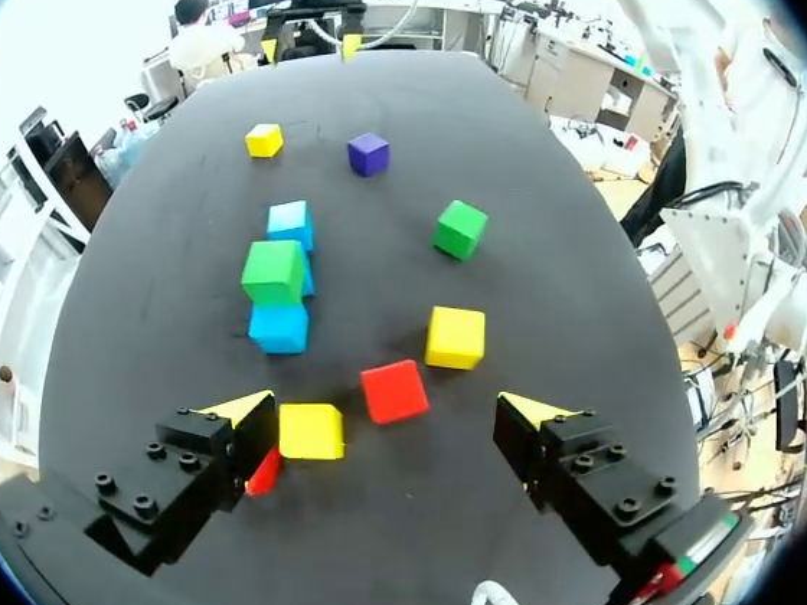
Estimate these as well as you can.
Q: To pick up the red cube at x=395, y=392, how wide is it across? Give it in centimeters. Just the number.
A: 3.3
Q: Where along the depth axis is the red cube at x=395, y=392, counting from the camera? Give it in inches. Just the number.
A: 6.3
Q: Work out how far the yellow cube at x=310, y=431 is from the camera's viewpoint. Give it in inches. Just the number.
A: 5.7
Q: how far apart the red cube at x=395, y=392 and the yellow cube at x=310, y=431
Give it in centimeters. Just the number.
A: 5.1
